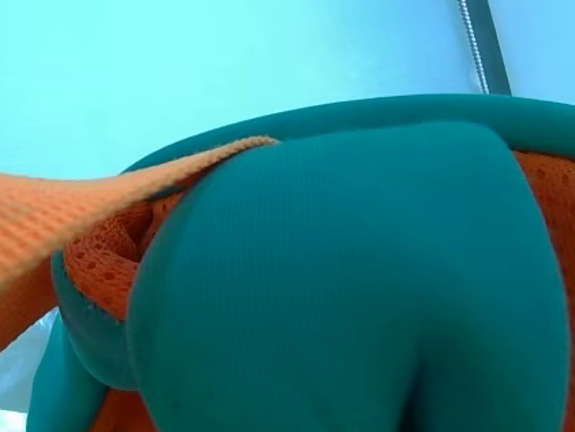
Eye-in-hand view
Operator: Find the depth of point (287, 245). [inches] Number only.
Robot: 2.4
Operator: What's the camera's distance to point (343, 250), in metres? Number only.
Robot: 0.061
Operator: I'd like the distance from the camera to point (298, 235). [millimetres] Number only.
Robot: 62
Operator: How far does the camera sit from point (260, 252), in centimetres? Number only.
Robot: 6.2
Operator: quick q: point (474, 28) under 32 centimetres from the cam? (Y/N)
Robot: N.
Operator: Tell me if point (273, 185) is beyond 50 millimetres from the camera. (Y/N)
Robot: Y.
